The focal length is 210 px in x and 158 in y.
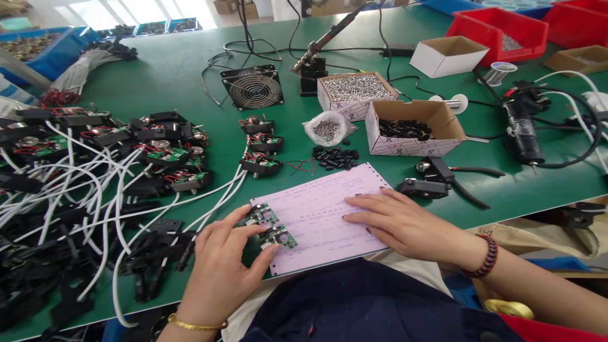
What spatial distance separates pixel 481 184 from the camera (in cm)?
37.8

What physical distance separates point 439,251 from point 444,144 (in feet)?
0.722

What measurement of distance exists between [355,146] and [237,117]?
30.3cm

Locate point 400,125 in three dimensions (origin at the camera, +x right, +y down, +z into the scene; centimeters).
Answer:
(21.5, -13.6, 44.9)

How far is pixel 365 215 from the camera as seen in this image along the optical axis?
1.040 ft

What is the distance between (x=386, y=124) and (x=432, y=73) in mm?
290

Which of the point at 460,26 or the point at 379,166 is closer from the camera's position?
the point at 379,166

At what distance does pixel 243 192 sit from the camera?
1.277 feet

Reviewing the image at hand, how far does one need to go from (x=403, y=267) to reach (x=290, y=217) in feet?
1.049

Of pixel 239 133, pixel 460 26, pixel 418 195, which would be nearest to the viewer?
pixel 418 195

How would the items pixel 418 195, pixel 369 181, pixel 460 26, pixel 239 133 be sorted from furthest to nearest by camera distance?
pixel 460 26
pixel 239 133
pixel 369 181
pixel 418 195

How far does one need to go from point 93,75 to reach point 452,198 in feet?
3.671

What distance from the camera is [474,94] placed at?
53.1 cm

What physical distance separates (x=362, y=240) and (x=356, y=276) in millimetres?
88

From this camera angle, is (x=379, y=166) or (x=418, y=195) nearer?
(x=418, y=195)

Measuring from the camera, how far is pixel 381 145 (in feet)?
1.215

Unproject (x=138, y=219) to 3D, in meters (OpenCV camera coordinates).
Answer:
(-0.277, 0.104, 0.370)

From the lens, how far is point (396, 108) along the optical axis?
1.340 ft

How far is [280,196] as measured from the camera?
0.379 metres

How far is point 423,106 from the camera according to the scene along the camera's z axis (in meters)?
0.400

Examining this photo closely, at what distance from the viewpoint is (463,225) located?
1.093 feet

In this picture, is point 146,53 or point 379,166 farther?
point 146,53

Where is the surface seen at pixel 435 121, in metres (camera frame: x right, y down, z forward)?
(0.274, -0.138, 0.419)
